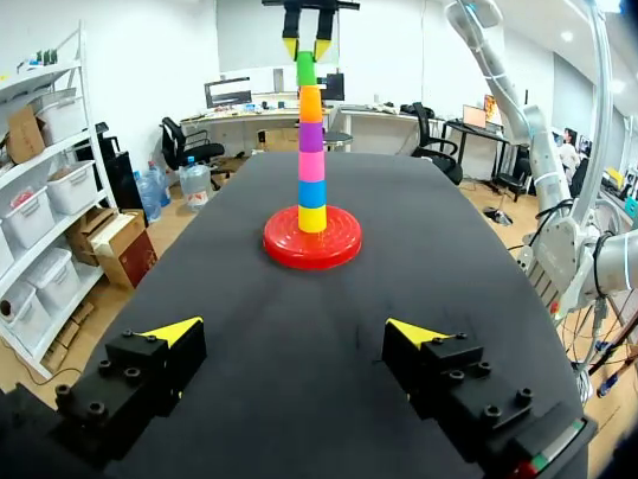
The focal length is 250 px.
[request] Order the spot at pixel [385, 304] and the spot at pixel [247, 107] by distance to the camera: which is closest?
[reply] The spot at pixel [385, 304]
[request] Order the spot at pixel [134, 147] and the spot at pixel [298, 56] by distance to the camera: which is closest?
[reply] The spot at pixel [298, 56]
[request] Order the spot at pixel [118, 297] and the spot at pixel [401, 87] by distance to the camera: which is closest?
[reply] The spot at pixel [118, 297]
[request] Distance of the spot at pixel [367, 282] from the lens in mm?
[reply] 361 mm
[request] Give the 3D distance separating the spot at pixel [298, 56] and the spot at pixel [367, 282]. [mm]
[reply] 339 mm
